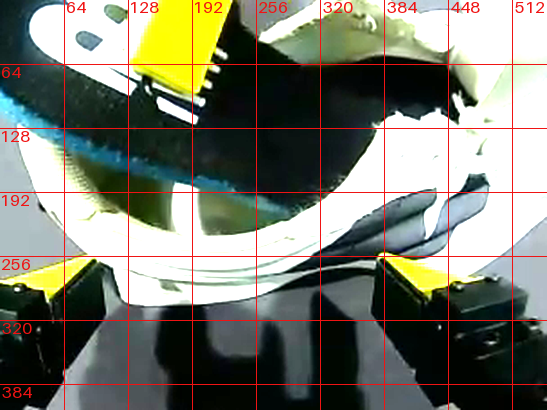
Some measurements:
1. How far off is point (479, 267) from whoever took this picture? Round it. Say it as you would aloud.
Eighteen centimetres
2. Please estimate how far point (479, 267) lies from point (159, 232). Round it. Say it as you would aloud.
Sixteen centimetres
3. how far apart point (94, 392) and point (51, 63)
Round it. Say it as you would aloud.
Eighteen centimetres
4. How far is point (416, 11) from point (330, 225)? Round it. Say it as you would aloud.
Twenty-four centimetres
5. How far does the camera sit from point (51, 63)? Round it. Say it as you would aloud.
Five centimetres
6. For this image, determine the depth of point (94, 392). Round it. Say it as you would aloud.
Seventeen centimetres
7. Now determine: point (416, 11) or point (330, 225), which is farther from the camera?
Point (416, 11)
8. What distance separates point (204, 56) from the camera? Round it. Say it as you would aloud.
Eight centimetres
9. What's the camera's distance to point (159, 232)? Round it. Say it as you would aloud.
Twelve centimetres
